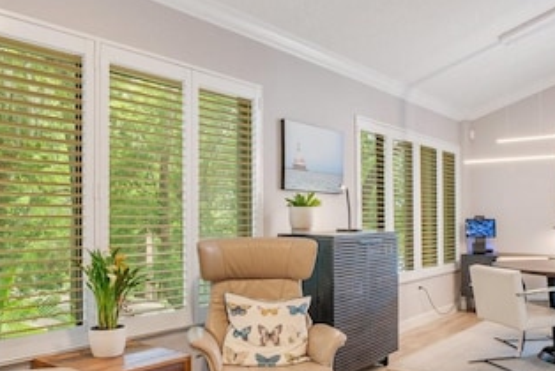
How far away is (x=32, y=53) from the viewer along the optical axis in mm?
2823

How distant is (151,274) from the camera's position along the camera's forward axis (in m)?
3.24

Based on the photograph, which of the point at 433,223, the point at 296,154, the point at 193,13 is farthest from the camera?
the point at 433,223

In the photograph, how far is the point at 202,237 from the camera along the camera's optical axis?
356 centimetres

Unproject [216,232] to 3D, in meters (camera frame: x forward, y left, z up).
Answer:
(3.67, 0.42, -0.34)

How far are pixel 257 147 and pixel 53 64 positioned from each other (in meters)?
1.52

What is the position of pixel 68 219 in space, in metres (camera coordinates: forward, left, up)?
(2.88, 1.12, -0.20)

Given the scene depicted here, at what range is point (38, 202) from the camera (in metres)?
2.76

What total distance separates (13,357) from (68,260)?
544 mm

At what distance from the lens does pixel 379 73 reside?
5287 millimetres

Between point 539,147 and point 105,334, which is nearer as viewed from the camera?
point 105,334

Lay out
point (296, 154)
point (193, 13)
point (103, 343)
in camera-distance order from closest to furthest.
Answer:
point (103, 343) → point (193, 13) → point (296, 154)

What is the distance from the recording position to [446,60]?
5.35m

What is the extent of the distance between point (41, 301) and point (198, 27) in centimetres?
202

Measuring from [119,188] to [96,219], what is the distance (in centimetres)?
25

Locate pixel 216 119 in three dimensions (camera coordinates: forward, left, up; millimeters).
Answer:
(3732, 412, 450)

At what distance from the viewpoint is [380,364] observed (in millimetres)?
4288

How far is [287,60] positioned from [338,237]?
1.58 metres

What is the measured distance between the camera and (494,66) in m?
5.74

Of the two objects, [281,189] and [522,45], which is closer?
[281,189]

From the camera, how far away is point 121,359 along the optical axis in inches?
103

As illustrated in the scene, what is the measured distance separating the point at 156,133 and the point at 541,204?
530cm
